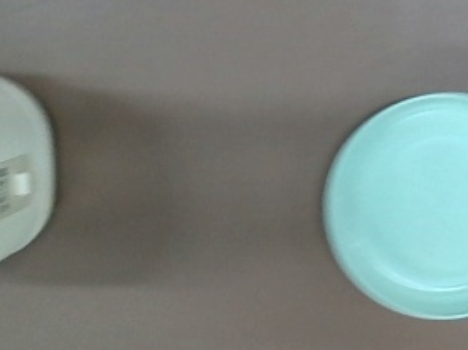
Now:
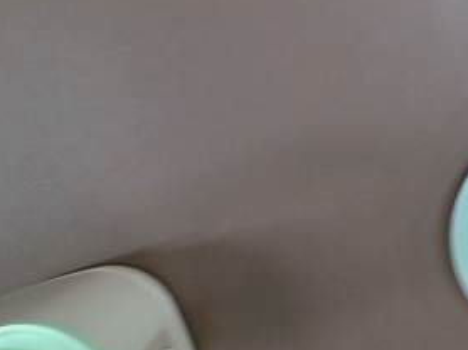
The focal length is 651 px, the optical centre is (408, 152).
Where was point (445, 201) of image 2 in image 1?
[339, 137]
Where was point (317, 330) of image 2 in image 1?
[180, 213]
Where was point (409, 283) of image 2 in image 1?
[282, 201]
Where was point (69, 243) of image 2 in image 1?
out of view
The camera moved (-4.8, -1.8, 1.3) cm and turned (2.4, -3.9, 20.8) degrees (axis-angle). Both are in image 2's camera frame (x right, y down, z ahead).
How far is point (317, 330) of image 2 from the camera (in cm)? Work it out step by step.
Same point in image 1: (180, 213)
Lens distortion: small
Without the rotation = (180, 213) rotated by (-2.4, 3.9, -20.8) degrees = (267, 307)
Shift in x = 267 - 317 = -50 px
Pixels from centre = 267 - 408 = -141 px
Depth = (focal length · move right - pixels from centre · move ahead) / shift = (651 · (-4.8) - (-141) · 1.3) / (-50) = (-3124.8 - (-183.3)) / (-50) = -2941.5 / (-50) = 58.8 cm
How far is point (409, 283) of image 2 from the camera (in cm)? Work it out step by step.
Same point in image 1: (282, 201)
Lens distortion: small
Without the rotation = (282, 201) rotated by (-2.4, 3.9, -20.8) degrees = (356, 261)
Shift in x = 356 - 409 = -53 px
Pixels from centre = 356 - 408 = -52 px
Depth = (focal length · move right - pixels from centre · move ahead) / shift = (651 · (-4.8) - (-52) · 1.3) / (-53) = (-3124.8 - (-67.6)) / (-53) = -3057.2 / (-53) = 57.7 cm
